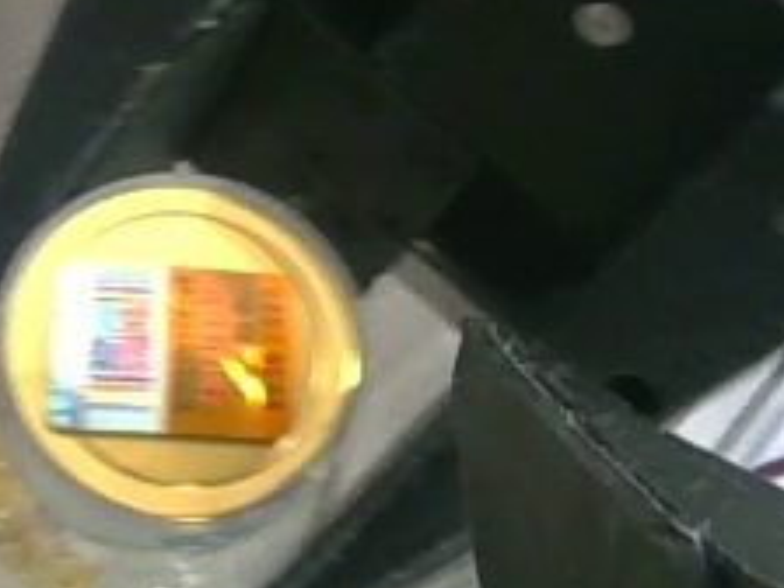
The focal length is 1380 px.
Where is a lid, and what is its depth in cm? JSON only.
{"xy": [176, 320], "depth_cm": 14.8}
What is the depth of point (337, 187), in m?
0.208
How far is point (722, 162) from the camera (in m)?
0.144
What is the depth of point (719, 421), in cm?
67.5
